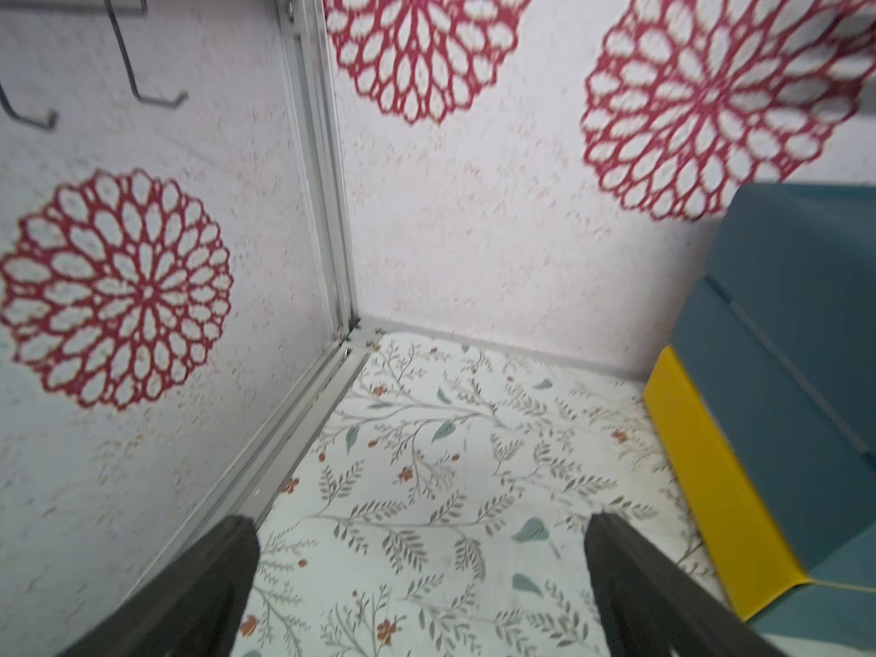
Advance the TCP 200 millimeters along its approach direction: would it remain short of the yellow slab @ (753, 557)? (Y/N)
N
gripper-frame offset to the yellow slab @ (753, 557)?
21.3 centimeters to the right, 14.9 centimeters down and 8.9 centimeters forward
